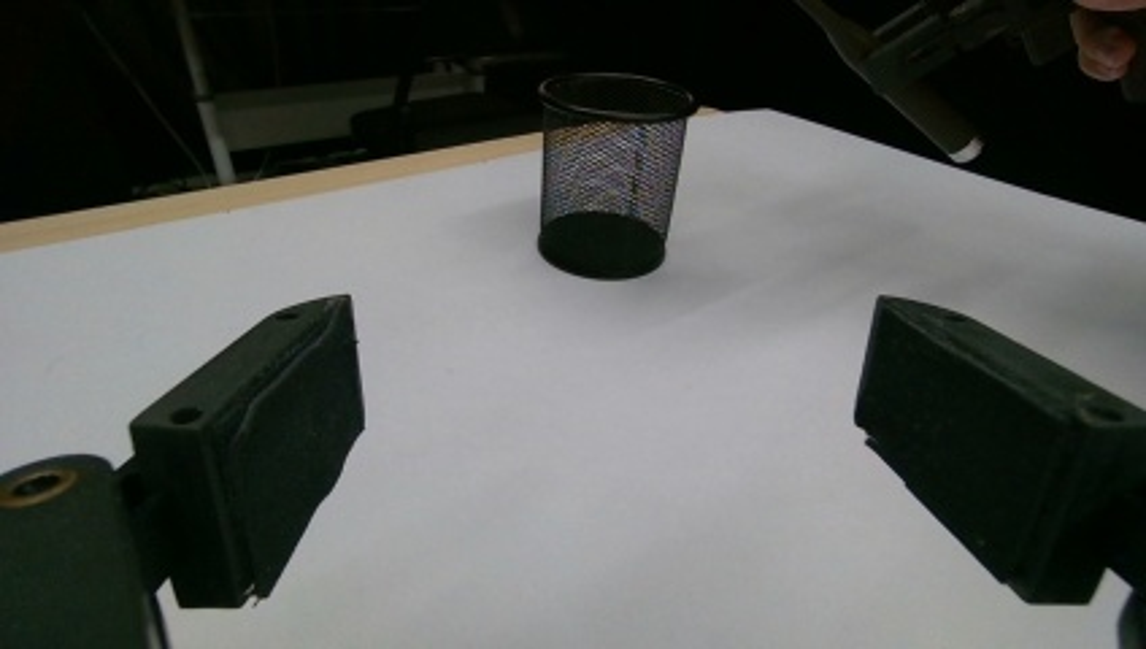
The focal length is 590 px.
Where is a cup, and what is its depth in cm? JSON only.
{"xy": [590, 117], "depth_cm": 30.0}
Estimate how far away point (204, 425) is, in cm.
6.2
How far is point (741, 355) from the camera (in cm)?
30.4
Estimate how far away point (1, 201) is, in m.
1.369
